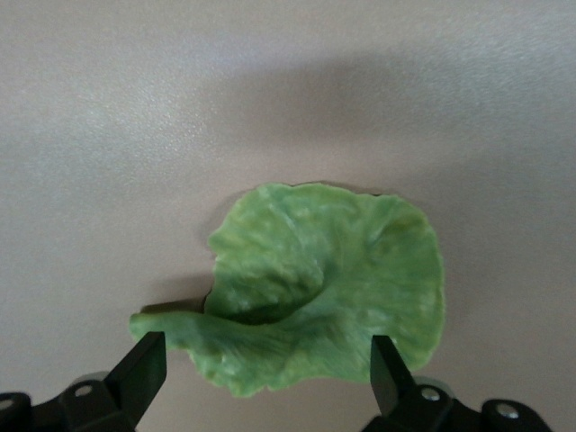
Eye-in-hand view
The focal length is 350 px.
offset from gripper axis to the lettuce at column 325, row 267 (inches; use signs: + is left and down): (-1.1, -1.5)
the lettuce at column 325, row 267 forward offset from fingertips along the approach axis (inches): 0.3
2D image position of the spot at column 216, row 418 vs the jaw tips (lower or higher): lower
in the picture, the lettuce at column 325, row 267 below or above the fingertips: above
